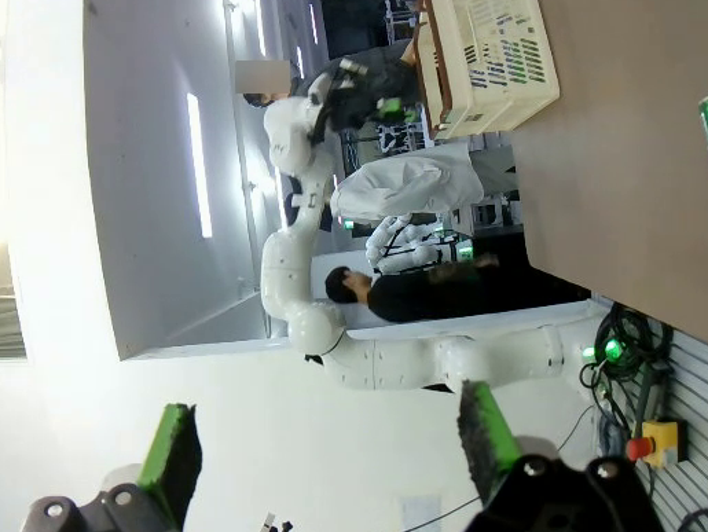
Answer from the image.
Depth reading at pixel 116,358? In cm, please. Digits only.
202
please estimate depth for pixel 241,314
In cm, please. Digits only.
350
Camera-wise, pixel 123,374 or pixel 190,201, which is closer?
pixel 123,374
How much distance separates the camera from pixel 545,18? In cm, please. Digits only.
74
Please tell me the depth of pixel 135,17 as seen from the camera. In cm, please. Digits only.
234
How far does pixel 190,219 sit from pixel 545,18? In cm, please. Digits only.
254
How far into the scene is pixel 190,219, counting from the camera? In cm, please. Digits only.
290
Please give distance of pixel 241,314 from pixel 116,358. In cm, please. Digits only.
150
